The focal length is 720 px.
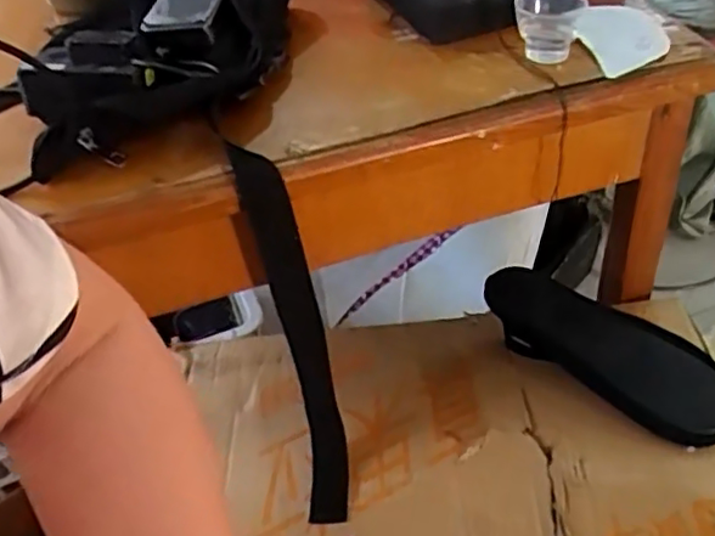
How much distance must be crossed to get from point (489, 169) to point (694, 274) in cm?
74.3

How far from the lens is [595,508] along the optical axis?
1.867 feet

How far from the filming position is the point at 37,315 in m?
0.297

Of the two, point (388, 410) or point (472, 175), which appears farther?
point (388, 410)

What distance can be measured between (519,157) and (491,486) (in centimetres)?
27.5

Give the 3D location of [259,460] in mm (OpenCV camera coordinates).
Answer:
(-85, 170, 652)

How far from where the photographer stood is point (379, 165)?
1.655 feet

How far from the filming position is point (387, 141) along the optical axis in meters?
0.508

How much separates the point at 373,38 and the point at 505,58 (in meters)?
0.117

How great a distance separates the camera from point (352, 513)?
593 mm

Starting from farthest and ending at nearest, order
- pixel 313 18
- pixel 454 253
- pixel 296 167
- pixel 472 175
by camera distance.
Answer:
pixel 454 253 > pixel 313 18 > pixel 472 175 > pixel 296 167

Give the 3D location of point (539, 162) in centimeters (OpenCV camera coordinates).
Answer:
(14.5, -8.4, 55.7)

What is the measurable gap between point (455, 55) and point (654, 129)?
17.9 centimetres

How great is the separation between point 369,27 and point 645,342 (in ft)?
1.244

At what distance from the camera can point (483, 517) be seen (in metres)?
0.582

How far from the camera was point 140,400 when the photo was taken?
0.324 metres

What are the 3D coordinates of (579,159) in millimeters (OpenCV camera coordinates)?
(182, -89, 570)

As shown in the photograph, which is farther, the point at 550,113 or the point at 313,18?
the point at 313,18

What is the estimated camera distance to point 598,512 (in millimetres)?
567

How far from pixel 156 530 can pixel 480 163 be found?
34.6 centimetres

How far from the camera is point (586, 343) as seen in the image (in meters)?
0.653

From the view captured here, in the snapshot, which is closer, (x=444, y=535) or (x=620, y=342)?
(x=444, y=535)

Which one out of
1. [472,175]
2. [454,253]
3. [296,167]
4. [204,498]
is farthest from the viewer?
[454,253]
